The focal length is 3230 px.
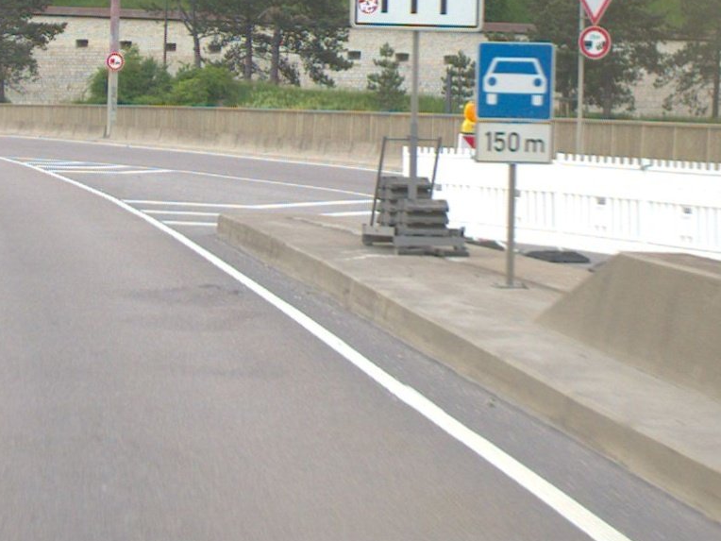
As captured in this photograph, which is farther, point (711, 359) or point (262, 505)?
point (711, 359)

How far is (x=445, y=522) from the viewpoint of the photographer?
494 inches

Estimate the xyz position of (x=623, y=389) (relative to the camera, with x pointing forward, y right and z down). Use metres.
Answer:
(16.25, 1.31, 0.59)

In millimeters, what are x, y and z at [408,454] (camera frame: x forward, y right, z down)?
(15008, 218, 842)

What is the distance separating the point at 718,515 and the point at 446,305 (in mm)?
9929

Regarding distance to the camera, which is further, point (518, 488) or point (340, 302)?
point (340, 302)

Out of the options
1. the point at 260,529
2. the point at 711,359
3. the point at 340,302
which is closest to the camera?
the point at 260,529

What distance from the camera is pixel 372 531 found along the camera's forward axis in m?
12.2

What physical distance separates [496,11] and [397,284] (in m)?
6.17

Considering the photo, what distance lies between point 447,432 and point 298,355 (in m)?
4.94

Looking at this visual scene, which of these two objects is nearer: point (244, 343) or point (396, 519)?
point (396, 519)

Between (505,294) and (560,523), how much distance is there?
11.7 m

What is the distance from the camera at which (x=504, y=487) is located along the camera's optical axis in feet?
44.8

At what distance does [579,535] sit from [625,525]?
26 cm

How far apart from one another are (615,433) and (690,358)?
1.67 meters

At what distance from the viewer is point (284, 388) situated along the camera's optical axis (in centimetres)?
1857

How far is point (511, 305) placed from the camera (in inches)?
894

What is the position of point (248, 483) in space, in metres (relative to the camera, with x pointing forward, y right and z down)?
(13.72, -0.47, 0.90)

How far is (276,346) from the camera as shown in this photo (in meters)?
21.8

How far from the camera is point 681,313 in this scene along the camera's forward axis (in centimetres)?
1740

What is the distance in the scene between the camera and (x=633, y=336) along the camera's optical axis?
61.4ft

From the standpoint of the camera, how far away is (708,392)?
16.2 metres

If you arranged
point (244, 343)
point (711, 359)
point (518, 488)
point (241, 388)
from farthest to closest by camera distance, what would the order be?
point (244, 343) → point (241, 388) → point (711, 359) → point (518, 488)
